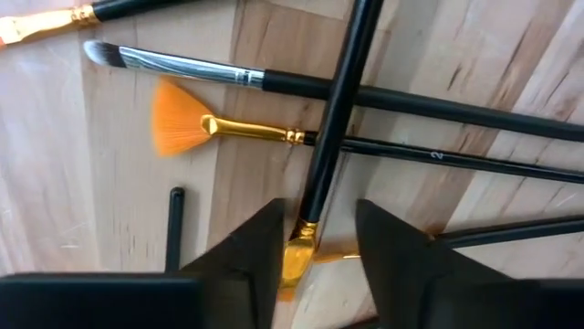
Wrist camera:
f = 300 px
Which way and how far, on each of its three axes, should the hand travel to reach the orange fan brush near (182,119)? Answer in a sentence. My fingers reach the orange fan brush near (182,119) once I move 4.5 cm to the left, 3.8 cm up and 0.4 cm back.
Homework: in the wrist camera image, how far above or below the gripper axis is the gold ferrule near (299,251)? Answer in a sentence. According to the wrist camera, the gold ferrule near (299,251) sits relative to the claw's center line at 1.0 cm down.
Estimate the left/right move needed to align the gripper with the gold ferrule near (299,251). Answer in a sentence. The TCP must translate sideways to align with the gold ferrule near (299,251), by 0.8 cm to the left.
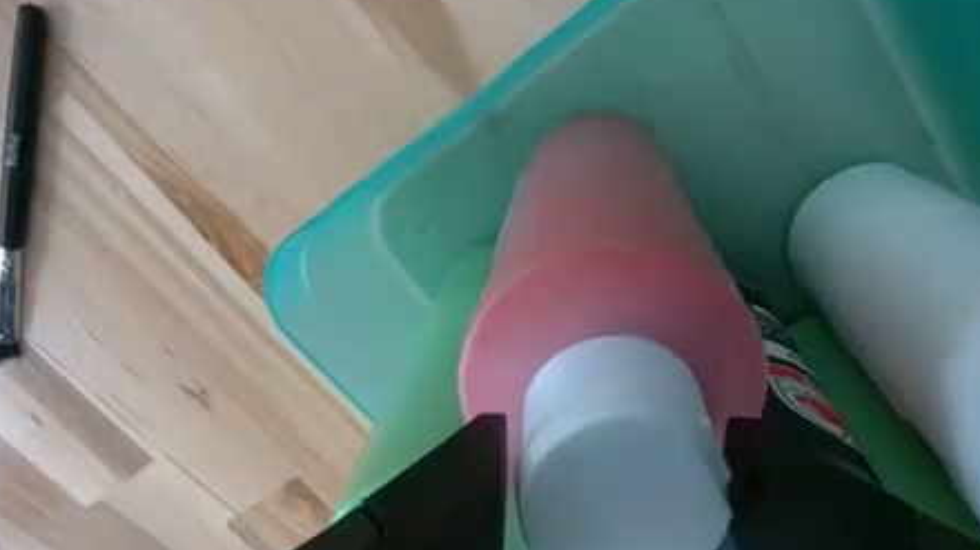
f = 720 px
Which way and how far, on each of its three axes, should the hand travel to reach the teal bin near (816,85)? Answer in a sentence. My fingers reach the teal bin near (816,85) once I move 7.1 cm to the right, 5.3 cm up and 14.0 cm forward.
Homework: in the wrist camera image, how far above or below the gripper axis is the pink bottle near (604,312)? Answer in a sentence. According to the wrist camera, the pink bottle near (604,312) sits relative to the claw's center line at 2.2 cm up.
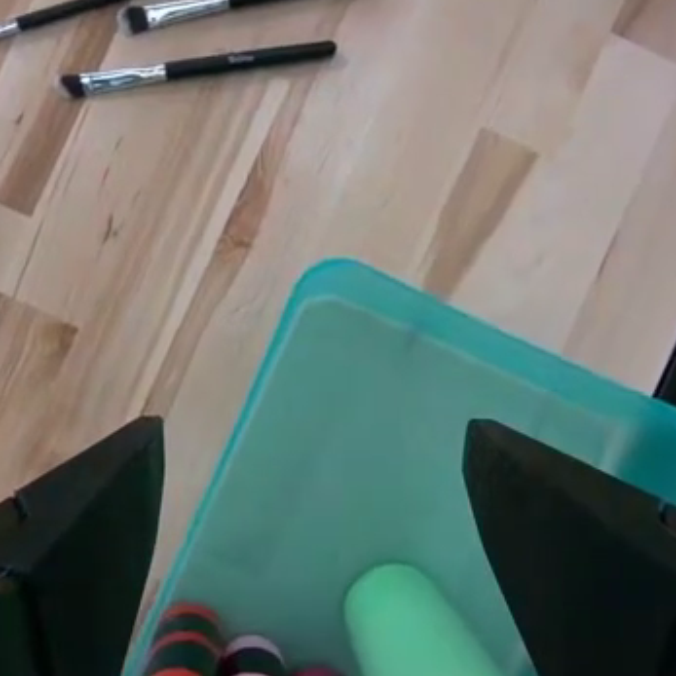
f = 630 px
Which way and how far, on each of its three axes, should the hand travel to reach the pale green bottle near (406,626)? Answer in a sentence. My fingers reach the pale green bottle near (406,626) once I move 5.1 cm to the right, 13.7 cm down and 10.1 cm forward.
